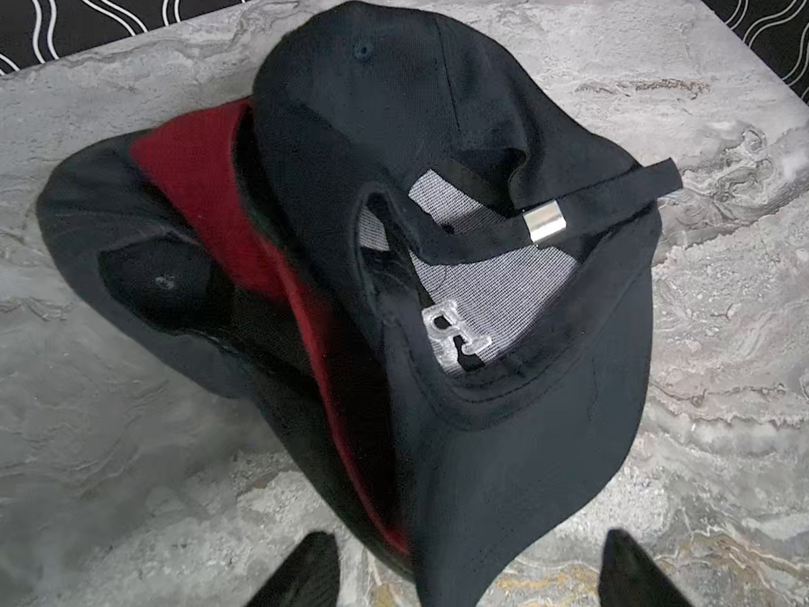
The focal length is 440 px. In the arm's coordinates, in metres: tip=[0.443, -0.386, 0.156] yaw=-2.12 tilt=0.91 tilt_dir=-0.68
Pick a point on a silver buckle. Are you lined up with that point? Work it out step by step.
Silver buckle: pixel (547, 227)
Where the gripper would land if it went straight down: (421, 539)
Gap right in the picture ≈ 0.051 m
Gap up in the picture ≈ 0.132 m
Picture right, in the arm's axes = (cos(yaw), sin(yaw)) = (cos(-2.12), sin(-2.12)) = (-0.522, -0.853)
Picture up, in the arm's axes = (-sin(yaw), cos(yaw)) = (0.853, -0.522)
Move = gap right × picture right + gap up × picture up = 0.051 × (-0.522, -0.853) + 0.132 × (0.853, -0.522) = (0.086, -0.112) m
New position = tip + move = (0.443, -0.386) + (0.086, -0.112) = (0.529, -0.498) m
Length of the move = √(0.086² + (-0.112)²) = 0.141 m
Lined up (within 0.02 m)? 0.141 ≥ 0.02, so no
